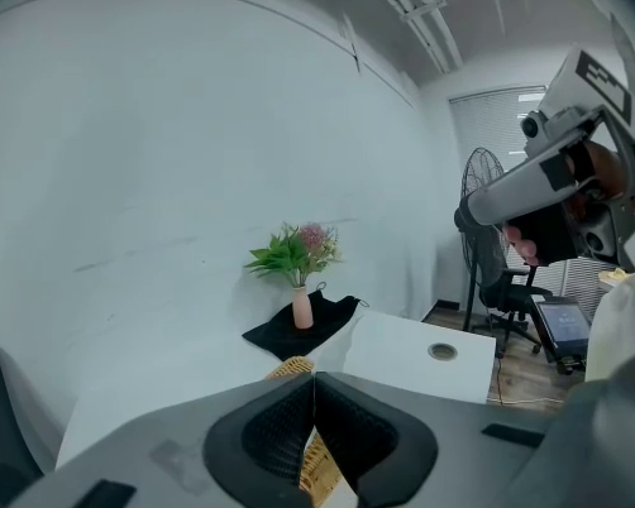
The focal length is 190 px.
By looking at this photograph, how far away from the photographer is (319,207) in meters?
0.757

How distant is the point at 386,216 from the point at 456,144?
167.3cm

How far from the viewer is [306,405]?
0.271 feet

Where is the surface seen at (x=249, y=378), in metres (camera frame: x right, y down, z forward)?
(-0.145, 0.266, 0.343)

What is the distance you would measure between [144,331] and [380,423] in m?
0.556

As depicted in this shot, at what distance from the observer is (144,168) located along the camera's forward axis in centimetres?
36.0

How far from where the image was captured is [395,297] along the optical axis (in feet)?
4.076

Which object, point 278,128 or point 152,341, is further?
point 278,128

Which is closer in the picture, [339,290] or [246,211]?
[246,211]

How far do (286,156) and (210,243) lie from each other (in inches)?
15.93

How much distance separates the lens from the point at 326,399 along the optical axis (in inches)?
3.16

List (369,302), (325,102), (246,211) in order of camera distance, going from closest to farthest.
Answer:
(246,211) < (325,102) < (369,302)

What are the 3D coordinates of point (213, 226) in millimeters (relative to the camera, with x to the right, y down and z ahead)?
(-284, -80, 486)

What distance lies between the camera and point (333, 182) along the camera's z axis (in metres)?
0.814

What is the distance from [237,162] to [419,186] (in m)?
1.560

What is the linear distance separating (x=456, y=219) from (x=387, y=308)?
0.708 metres

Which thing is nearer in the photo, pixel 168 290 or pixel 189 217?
pixel 168 290

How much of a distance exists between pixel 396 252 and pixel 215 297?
1.106m

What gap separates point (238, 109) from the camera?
0.525 metres

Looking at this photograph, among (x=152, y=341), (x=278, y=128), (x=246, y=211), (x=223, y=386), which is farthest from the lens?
(x=278, y=128)

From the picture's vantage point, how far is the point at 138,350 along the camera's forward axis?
0.329 metres

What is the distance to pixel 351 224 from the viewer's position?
892 mm

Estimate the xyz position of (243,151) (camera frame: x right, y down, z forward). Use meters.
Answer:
(-0.223, -0.325, 0.544)
